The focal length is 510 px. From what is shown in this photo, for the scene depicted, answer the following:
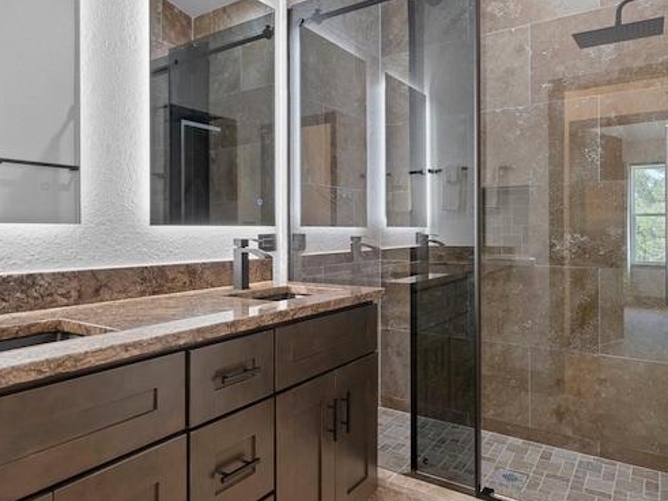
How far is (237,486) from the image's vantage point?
1.37 metres

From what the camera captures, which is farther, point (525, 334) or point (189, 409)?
point (525, 334)

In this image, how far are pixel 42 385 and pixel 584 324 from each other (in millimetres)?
2005

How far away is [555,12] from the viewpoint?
217cm

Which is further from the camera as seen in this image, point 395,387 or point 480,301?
point 395,387

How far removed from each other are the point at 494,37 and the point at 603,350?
136 centimetres

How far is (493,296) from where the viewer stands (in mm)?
2182

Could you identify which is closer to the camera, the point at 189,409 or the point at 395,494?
the point at 189,409

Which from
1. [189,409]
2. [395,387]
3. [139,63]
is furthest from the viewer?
[395,387]

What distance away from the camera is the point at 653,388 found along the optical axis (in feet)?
6.44

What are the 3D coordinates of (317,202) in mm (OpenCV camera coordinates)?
(-85, -242, 2598)

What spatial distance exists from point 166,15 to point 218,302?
3.77 ft

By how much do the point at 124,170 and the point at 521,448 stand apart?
199 centimetres

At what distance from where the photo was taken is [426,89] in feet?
7.76

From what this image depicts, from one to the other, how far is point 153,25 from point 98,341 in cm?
137

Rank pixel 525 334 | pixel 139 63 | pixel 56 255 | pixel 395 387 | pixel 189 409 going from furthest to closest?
pixel 395 387 > pixel 525 334 > pixel 139 63 > pixel 56 255 > pixel 189 409

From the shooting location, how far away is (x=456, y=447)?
7.05 ft

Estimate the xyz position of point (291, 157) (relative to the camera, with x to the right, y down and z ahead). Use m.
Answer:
(-0.22, -0.47, 2.61)

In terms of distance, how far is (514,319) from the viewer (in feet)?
7.33

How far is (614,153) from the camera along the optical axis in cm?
204

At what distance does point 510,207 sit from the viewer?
7.22 ft

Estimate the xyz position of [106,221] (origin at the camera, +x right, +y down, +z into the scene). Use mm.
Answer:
(-792, -102, 1755)

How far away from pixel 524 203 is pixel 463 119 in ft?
1.44
